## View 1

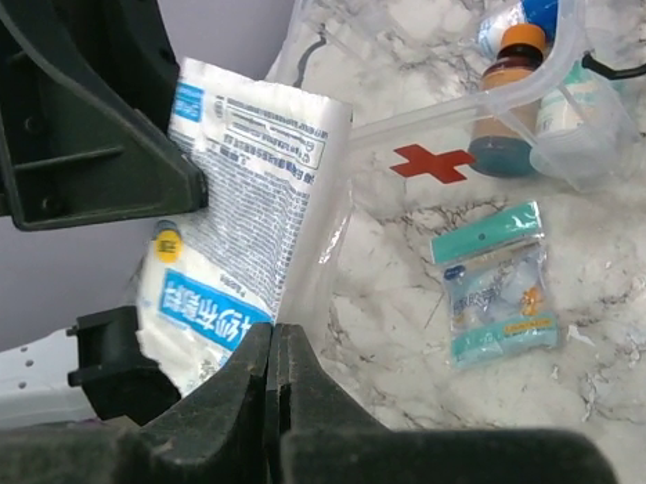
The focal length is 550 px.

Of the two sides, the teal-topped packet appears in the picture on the right.
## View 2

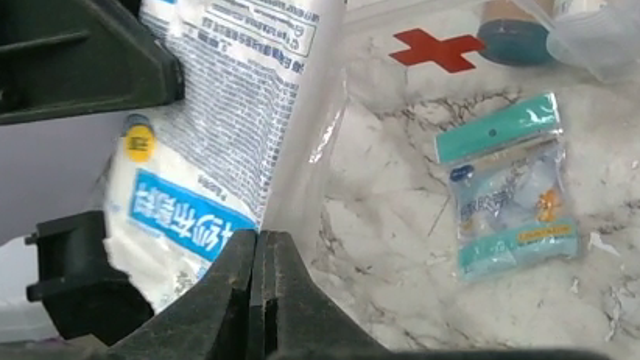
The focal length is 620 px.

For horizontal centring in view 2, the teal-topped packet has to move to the left.
